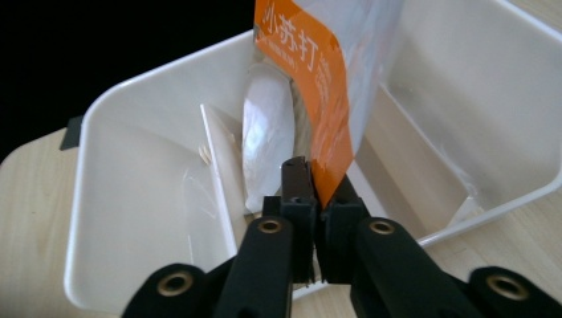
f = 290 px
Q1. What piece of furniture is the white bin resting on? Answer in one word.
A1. Table

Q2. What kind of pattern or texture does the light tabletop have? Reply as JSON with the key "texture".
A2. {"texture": "wood grain"}

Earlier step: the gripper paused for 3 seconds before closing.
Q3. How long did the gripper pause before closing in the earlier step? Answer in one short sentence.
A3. The gripper paused for 3 seconds.

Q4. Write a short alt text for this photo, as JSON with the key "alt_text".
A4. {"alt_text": "A black gripper holds an orange and white packet above a white divided bin on a pale wooden table."}

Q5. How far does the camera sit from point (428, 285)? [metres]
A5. 0.052 m from the camera.

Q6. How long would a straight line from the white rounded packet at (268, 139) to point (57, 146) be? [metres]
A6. That's roughly 0.278 m.

